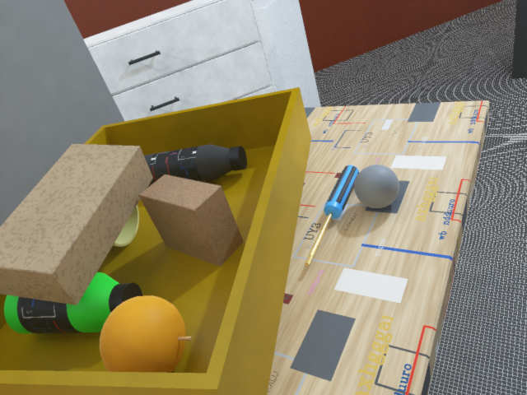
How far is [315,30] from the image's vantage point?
2.842 metres

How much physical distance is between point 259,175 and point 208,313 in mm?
211

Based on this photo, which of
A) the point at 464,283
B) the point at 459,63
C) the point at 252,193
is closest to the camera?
the point at 252,193

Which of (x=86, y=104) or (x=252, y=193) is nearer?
(x=252, y=193)

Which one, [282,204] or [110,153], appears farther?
[110,153]

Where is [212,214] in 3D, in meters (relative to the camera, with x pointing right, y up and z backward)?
(-0.047, -0.016, -0.386)

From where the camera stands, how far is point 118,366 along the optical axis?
0.287 metres

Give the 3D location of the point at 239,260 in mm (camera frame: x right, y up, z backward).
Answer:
(-24, -61, -407)

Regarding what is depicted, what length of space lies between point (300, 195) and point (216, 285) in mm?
144

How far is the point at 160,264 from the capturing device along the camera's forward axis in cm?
43.5

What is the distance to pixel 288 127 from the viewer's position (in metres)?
0.447

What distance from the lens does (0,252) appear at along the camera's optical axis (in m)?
0.335

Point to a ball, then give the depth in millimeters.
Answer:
[376,186], 390 millimeters

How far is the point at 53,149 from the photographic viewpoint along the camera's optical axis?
0.780 meters

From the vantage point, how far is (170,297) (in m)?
0.391

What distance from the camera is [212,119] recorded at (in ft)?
1.876

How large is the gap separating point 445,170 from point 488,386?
2.634 ft

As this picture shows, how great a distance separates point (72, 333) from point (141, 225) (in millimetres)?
154
